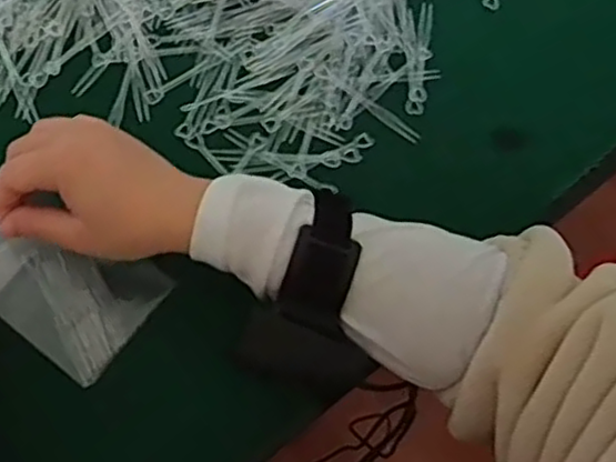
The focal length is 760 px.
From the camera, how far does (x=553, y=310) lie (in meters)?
0.399

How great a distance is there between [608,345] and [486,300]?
72mm

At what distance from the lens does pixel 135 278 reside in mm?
457

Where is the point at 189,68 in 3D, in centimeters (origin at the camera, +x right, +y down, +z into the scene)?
(-8.5, -11.7, 53.0)

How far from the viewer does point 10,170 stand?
41.4cm

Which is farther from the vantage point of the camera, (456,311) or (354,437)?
(354,437)

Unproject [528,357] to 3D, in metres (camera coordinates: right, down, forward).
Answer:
(0.106, 0.060, 0.382)

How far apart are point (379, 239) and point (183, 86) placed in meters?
0.194

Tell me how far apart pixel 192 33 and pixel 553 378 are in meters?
0.337

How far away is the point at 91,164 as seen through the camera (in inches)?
16.08

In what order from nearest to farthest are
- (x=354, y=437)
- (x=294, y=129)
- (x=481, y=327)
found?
(x=481, y=327)
(x=294, y=129)
(x=354, y=437)

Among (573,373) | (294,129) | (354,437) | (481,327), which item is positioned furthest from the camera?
(354,437)

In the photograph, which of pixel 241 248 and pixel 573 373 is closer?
pixel 573 373

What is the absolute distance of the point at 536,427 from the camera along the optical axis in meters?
0.374

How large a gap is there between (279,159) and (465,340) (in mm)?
176

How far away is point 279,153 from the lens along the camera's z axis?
50.6 centimetres

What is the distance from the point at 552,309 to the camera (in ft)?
1.314

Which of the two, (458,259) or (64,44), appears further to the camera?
(64,44)

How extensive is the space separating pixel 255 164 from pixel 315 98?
0.067m

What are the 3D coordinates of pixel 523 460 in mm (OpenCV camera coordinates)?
(103, 109, 384)

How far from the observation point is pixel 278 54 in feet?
1.748

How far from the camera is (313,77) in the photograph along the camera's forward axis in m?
0.528

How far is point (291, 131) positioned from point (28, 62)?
0.640 ft
